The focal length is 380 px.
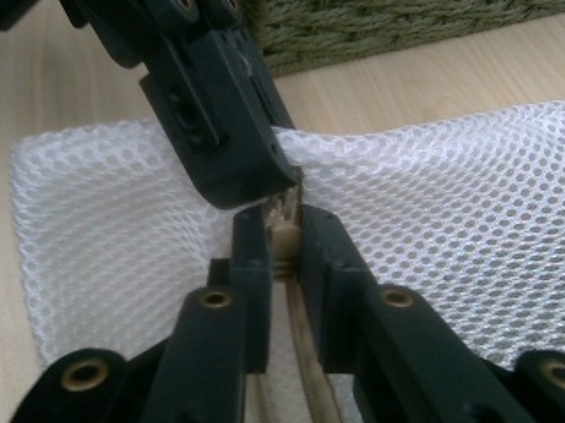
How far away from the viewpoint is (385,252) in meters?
0.145

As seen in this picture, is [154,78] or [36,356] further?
[36,356]

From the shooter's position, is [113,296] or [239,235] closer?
[239,235]

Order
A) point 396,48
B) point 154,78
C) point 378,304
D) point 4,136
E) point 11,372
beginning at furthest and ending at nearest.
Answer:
point 396,48 → point 4,136 → point 11,372 → point 154,78 → point 378,304

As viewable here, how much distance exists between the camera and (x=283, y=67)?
196 millimetres

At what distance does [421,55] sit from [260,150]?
0.164m

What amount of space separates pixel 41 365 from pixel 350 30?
0.199m

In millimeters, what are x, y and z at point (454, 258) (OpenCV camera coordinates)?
(60, 17, 142)

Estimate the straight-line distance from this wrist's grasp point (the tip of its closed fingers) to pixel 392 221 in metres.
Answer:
0.053

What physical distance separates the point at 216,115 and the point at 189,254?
4.3cm

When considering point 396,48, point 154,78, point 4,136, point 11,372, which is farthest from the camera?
point 396,48

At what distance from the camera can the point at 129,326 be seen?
0.373 feet

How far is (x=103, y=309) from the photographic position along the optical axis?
112mm

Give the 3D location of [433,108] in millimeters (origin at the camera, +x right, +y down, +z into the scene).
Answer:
(79, -55, 211)

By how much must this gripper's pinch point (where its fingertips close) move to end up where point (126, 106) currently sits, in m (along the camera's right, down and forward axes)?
(-0.074, -0.060, 0.067)

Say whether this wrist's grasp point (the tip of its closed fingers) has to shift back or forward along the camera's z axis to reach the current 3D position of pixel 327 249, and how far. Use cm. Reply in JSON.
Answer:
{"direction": "back", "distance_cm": 3.0}

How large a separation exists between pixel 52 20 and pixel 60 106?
0.058m

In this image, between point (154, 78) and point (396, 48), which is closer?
point (154, 78)

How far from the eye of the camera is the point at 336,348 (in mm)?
77

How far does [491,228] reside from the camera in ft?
0.480

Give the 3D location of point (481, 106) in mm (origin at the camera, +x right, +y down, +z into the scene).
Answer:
(106, -57, 217)

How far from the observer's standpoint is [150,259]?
0.372 ft

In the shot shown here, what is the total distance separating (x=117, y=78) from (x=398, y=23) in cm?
14.7

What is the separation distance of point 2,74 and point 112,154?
0.425ft

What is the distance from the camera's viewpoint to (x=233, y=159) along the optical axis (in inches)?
4.19

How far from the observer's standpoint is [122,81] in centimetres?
18.4

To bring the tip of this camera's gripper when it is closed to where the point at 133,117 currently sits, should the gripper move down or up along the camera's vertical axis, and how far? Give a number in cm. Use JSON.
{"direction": "up", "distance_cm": 5.4}
